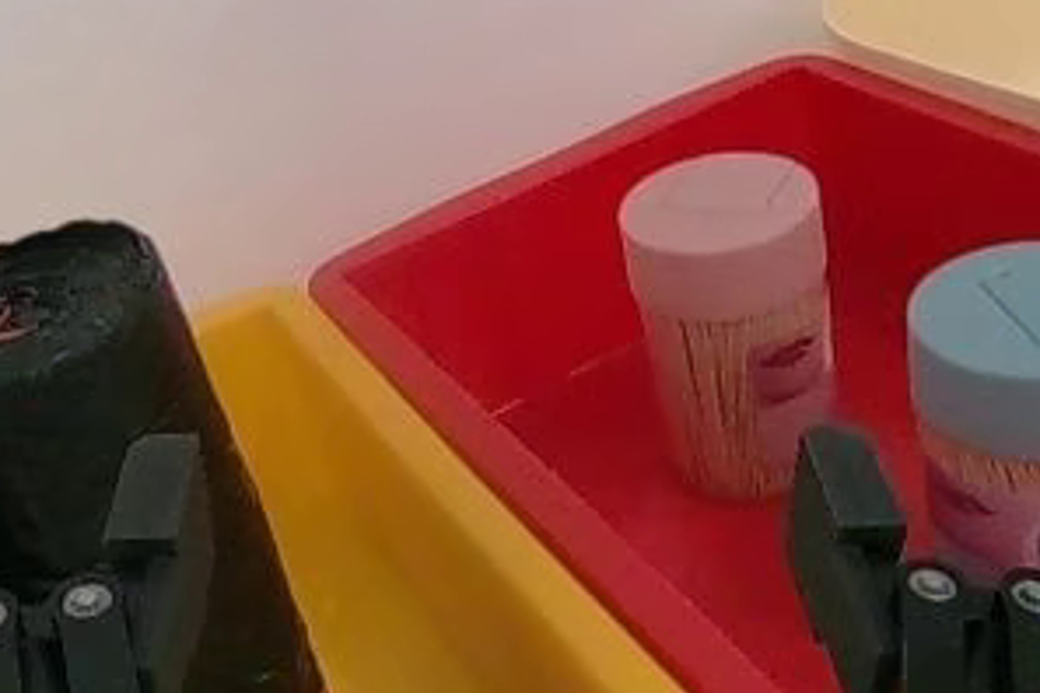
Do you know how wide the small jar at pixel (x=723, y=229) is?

about 4.4 cm

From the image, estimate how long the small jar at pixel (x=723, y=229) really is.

about 9.0 cm

